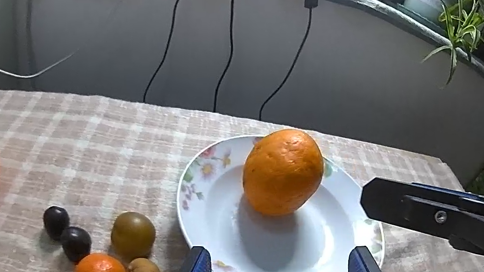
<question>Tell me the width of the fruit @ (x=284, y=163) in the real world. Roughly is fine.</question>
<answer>Looks like 71 mm.</answer>
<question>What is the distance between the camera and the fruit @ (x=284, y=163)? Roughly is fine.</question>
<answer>214 mm from the camera.</answer>
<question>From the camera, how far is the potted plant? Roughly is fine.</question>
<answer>370 mm, roughly.</answer>
